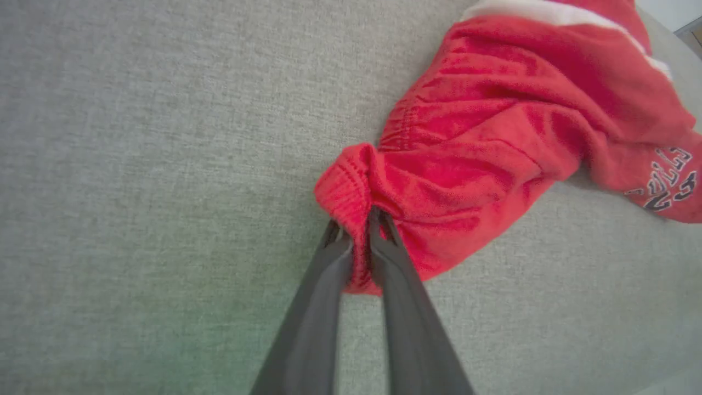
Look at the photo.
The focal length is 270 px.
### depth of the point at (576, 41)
Somewhere near 14.2 centimeters.

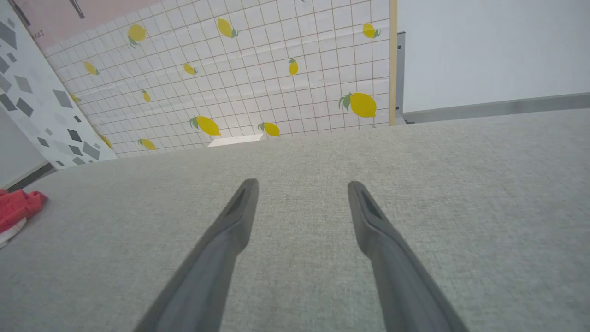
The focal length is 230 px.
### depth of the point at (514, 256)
Somewhere near 11.4 centimeters.

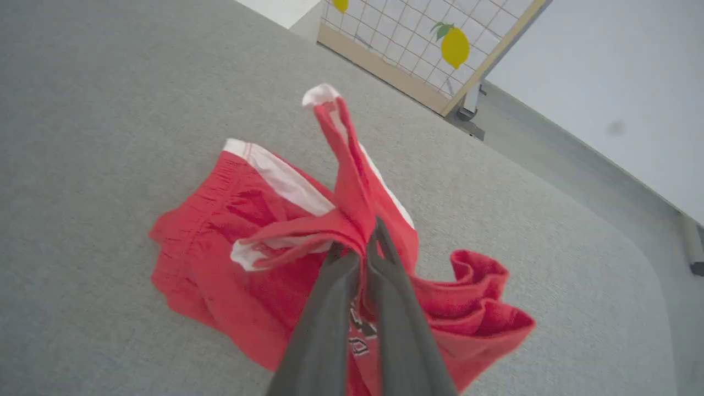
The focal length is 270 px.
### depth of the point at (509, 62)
Somewhere near 82.5 centimeters.

